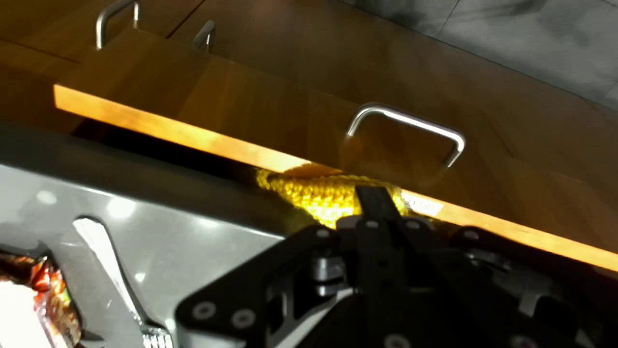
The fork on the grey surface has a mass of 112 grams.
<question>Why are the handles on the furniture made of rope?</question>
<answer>They are metal, not rope.</answer>
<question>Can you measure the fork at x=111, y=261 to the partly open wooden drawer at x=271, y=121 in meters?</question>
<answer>0.157 meters</answer>
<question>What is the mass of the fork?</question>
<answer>112 grams.</answer>
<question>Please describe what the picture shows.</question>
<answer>A black gripper is beside a yellow textured fabric item at a partly open wooden drawer, next to a grey surface holding a fork and a shiny packet.</answer>
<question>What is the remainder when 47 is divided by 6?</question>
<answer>The remainder is 5.</answer>
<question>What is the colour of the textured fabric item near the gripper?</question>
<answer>Bright yellow.</answer>
